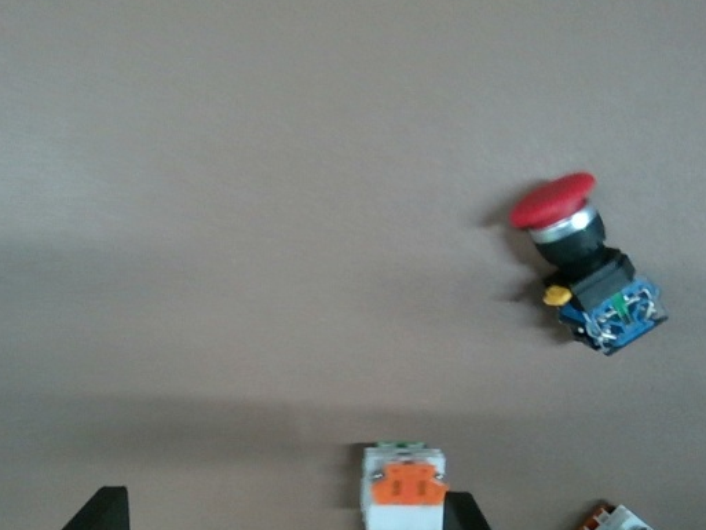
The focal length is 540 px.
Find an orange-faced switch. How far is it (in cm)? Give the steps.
Location: (409, 483)
Endpoints: (373, 483), (445, 483)
Apparent size = 445 - 373 = 72 px
True size ~ 3.3 cm
Depth = focal length * true size / apparent size = 540 * 3.3 / 72 = 24.8 cm
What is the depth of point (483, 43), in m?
0.241
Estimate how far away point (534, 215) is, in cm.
22.5
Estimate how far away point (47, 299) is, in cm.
25.5
